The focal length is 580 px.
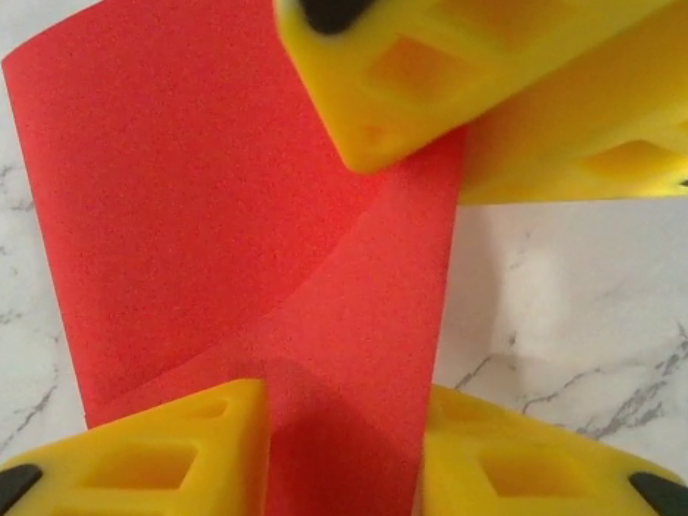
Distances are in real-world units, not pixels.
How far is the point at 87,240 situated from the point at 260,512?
0.223 ft

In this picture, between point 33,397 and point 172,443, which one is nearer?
point 172,443

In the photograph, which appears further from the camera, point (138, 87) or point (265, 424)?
point (138, 87)

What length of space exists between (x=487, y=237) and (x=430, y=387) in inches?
1.60

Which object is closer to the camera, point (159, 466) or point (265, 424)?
point (159, 466)

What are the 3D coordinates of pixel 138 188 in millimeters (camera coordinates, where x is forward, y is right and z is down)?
(123, -45, -15)

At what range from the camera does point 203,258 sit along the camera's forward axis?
116 mm

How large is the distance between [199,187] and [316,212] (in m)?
0.027

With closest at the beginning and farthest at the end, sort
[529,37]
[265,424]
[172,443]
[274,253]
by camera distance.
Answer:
[529,37], [172,443], [265,424], [274,253]

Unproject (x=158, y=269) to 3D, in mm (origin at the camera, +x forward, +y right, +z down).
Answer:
(116, -38, 2)

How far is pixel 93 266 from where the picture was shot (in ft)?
0.391

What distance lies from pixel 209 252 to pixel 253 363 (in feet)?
0.085

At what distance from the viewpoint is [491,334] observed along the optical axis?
0.106 meters

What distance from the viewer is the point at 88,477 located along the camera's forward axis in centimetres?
6.4

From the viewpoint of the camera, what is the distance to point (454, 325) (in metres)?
0.108

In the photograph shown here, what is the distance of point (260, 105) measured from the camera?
123mm

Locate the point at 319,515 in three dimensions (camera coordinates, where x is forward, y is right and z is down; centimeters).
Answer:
(9.1, -0.4, 4.0)

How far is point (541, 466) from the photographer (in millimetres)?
71

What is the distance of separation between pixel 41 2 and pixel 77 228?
8.1 centimetres

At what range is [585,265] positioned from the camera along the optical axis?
10.8cm

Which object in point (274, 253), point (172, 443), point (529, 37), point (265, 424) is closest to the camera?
point (529, 37)

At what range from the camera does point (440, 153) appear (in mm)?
83
